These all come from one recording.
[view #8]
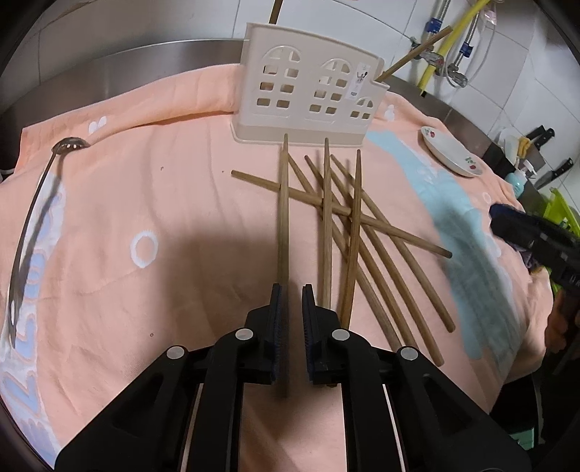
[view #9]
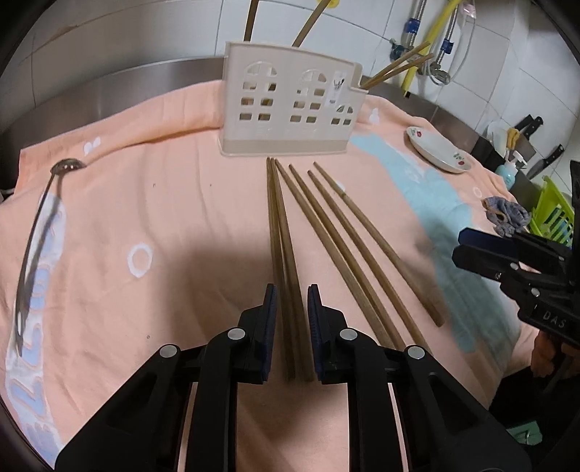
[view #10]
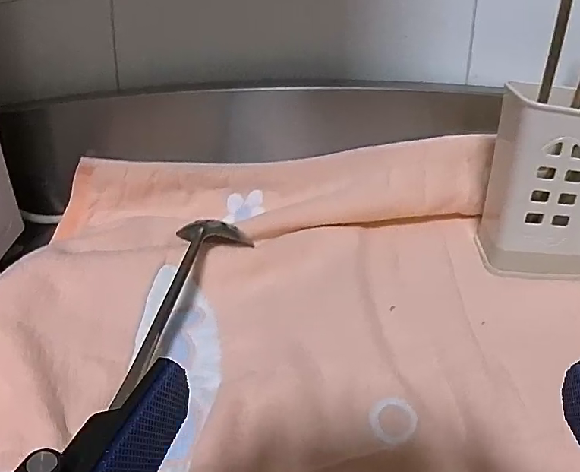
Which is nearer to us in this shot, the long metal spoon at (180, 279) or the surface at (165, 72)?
the long metal spoon at (180, 279)
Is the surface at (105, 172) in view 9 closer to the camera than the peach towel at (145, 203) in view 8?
no
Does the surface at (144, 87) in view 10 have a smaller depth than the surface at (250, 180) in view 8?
no
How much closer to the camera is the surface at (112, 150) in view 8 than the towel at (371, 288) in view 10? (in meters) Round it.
0.15 m
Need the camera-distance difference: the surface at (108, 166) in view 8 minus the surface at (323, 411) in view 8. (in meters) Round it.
approximately 0.07 m
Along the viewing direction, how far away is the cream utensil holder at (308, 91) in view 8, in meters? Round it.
approximately 0.21 m
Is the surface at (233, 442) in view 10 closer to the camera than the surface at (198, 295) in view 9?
no
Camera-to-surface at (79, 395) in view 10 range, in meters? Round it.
approximately 0.25 m
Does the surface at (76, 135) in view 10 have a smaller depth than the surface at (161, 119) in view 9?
no
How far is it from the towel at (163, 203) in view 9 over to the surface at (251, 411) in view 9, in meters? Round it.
approximately 0.19 m
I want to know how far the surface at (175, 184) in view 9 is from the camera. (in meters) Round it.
approximately 0.21 m
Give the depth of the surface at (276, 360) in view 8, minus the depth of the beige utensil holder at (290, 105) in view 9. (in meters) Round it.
-0.16 m
